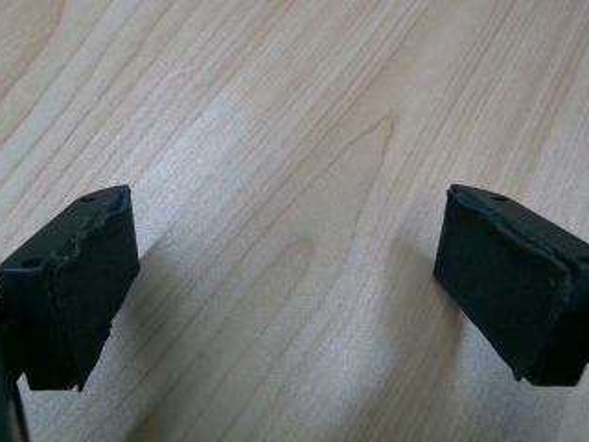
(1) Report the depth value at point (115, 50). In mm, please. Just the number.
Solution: 127
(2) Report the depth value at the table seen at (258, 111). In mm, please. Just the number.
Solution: 121
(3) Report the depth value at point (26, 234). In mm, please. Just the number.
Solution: 99
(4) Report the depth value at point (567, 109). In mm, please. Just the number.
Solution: 131
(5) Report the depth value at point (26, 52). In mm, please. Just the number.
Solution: 124
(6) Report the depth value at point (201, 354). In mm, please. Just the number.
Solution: 91
